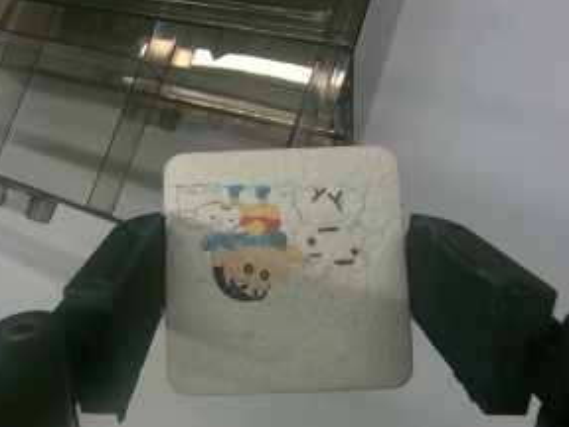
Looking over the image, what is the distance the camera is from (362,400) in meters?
0.207

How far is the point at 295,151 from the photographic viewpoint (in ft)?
0.288

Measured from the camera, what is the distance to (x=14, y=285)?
0.254 m

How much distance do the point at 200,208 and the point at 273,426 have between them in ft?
0.540

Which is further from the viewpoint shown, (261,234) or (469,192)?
(469,192)

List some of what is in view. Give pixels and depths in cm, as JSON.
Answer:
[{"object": "white square coaster", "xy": [283, 269], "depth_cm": 8.6}]

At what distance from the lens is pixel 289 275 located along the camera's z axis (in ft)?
0.283

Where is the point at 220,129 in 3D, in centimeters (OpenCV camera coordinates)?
(-3.9, -5.0, 25.4)

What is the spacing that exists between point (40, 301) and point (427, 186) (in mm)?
232

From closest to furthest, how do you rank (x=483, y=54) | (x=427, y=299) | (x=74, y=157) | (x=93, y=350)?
(x=93, y=350) < (x=427, y=299) < (x=483, y=54) < (x=74, y=157)

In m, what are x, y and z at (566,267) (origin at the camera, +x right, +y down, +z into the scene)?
(0.129, 0.025, 0.208)

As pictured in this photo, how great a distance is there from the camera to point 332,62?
0.144 metres

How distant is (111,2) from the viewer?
16.4 centimetres

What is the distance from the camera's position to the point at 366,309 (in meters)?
0.087

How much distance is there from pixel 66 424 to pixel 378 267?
0.061m

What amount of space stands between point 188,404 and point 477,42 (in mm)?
245

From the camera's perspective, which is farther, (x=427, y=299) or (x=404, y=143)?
(x=404, y=143)

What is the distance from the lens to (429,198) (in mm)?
225
